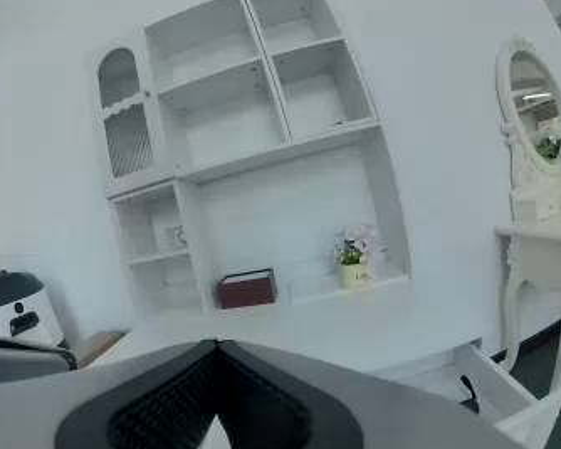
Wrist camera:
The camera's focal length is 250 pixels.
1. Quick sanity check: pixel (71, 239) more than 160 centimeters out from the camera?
no
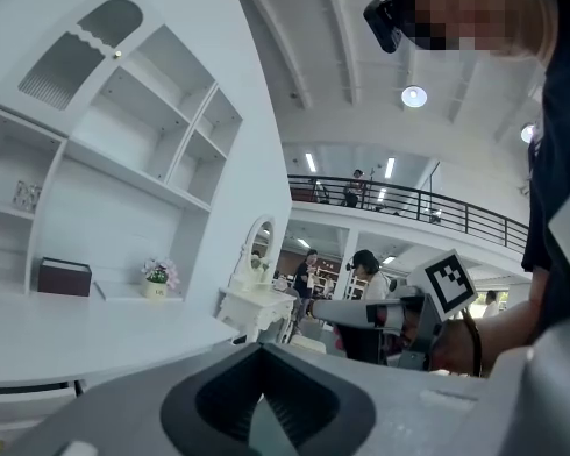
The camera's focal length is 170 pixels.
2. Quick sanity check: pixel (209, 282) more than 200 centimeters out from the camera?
no
